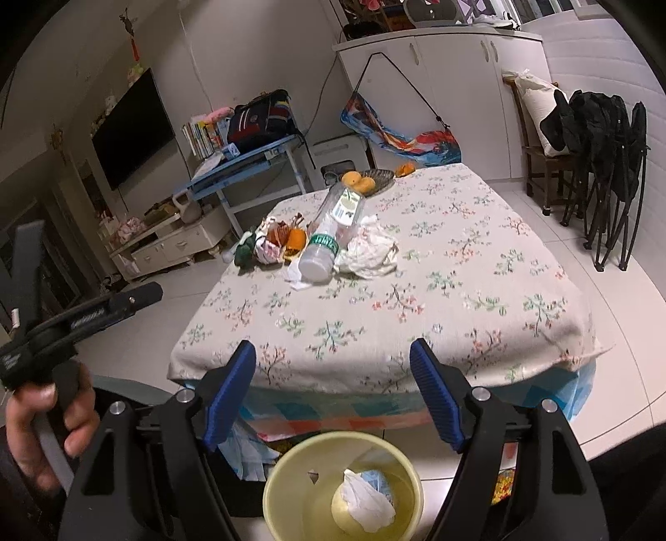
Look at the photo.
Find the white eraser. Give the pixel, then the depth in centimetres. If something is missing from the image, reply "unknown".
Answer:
unknown
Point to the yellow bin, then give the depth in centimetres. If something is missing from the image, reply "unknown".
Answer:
(291, 470), 30 centimeters
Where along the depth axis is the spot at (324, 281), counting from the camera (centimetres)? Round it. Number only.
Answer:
32
